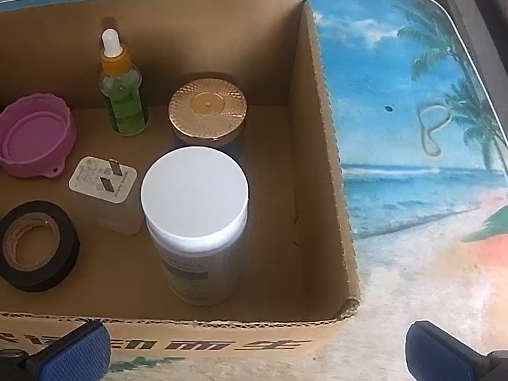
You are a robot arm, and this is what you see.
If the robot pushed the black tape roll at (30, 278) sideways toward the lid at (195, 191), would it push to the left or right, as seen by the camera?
right

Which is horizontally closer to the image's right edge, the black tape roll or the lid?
the lid

